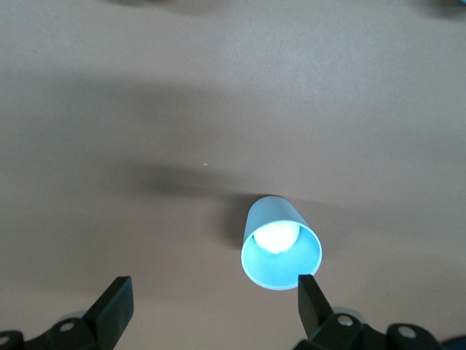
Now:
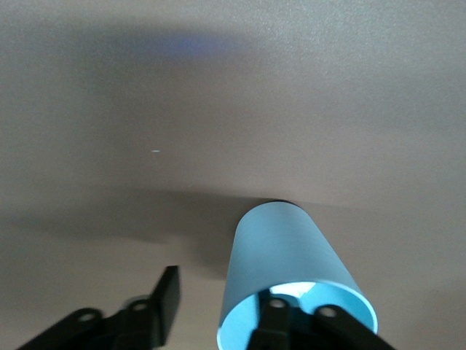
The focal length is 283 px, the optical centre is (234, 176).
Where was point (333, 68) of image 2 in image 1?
[305, 122]
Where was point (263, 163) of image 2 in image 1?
[267, 173]
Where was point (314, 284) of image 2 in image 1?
[296, 243]
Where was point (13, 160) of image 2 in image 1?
[123, 167]
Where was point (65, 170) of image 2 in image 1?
[152, 174]
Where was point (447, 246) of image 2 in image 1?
[380, 228]
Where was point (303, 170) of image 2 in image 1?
[290, 178]
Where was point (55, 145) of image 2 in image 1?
[150, 159]
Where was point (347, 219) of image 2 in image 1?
[317, 209]
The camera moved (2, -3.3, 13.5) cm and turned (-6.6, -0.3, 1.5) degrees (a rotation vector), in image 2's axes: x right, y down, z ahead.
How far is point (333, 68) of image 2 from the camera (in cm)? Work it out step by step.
In image 1: (305, 122)
Lens distortion: small
Without the rotation = (305, 122) rotated by (6.6, 0.3, -1.5) degrees = (307, 85)
Disparity in x = 307 − 333 = -26 px
Pixels from centre = 307 − 234 = 73 px
Depth = (focal length × move right − pixels from centre × move ahead) ÷ disparity = (283 × 2 − 73 × 13.5) ÷ (-26) = (566 − 985.5) ÷ (-26) = -419.5 ÷ (-26) = 16.1 cm
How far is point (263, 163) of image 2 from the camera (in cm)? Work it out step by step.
In image 1: (267, 173)
Lens distortion: small
Without the rotation = (267, 173) rotated by (6.6, 0.3, -1.5) degrees = (268, 139)
Disparity in y = 139 − 163 = -24 px
Pixels from centre = 139 − 176 = -37 px
Depth = (focal length × move down − pixels from centre × move ahead) ÷ disparity = (283 × (-3.3) − (-37) × 13.5) ÷ (-24) = (-933.9 − (-499.5)) ÷ (-24) = -434.4 ÷ (-24) = 18.1 cm
